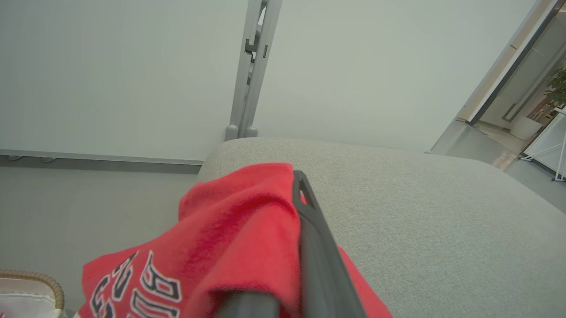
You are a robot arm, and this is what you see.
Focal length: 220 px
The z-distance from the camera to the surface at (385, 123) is 36.6 inches.
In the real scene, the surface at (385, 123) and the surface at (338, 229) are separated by 30.2 inches, point to point.
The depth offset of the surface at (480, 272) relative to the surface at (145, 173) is -17.1 inches.
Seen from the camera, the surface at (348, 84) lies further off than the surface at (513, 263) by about 16.5 inches.
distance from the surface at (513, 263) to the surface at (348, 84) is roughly 25.0 inches
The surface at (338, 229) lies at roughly 12.0 inches from the camera.
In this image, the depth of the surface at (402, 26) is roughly 27.3 inches.
